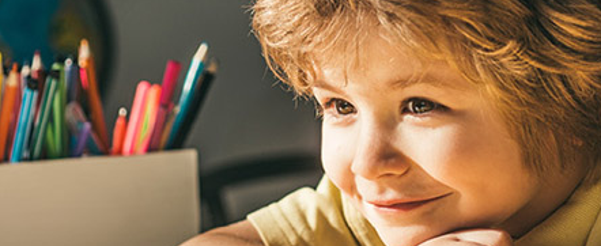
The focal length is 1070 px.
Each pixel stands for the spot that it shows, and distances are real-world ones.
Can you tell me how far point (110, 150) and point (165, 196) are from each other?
51 mm

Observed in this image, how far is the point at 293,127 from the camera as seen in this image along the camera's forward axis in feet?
8.78

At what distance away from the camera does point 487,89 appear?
0.53 meters

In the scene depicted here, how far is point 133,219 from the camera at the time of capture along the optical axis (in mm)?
751

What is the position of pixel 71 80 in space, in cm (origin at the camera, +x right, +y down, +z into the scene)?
(-15, -3, 73)

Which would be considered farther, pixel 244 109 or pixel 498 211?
pixel 244 109

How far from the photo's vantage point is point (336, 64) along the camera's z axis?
56cm

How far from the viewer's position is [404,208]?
56 centimetres

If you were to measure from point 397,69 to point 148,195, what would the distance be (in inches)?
11.0

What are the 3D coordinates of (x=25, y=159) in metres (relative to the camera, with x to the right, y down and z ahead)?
(-0.18, 0.02, 0.72)

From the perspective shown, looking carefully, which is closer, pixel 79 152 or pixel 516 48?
pixel 516 48

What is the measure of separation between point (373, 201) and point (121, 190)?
0.24 meters

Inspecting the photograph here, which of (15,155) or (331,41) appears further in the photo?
(15,155)

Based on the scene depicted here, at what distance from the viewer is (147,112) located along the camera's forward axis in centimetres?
76

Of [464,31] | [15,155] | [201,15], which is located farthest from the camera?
[201,15]

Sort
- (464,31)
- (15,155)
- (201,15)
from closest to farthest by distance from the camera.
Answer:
(464,31)
(15,155)
(201,15)

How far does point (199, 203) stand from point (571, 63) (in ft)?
1.14

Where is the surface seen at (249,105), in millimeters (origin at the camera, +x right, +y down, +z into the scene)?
(-125, -43, 2636)

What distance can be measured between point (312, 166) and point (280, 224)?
996 millimetres

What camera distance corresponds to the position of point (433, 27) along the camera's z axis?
1.71 feet

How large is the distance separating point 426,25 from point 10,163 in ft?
1.05

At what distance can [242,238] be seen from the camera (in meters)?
0.69

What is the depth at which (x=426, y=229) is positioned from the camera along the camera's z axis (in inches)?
22.2
